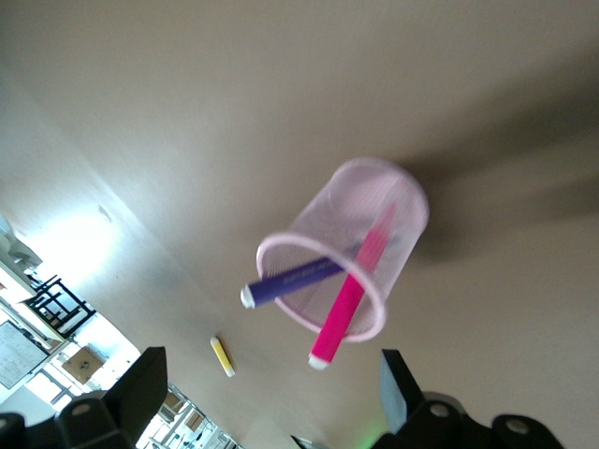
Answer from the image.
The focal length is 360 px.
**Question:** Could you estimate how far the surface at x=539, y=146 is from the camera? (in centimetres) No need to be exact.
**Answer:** Approximately 19 cm.

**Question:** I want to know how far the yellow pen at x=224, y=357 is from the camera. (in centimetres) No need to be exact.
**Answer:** It's 73 cm away.

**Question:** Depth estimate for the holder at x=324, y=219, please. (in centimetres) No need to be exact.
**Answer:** Around 21 cm.

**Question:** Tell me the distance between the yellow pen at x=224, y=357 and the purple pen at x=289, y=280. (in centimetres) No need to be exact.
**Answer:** Close to 57 cm.

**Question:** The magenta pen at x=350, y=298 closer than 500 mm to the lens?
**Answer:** yep

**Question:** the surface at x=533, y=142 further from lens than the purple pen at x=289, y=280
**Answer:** nope

